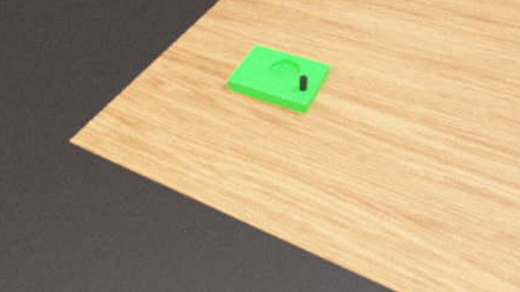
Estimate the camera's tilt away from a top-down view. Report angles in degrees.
About 40°.

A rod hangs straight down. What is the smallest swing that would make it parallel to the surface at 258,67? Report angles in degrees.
About 90°.

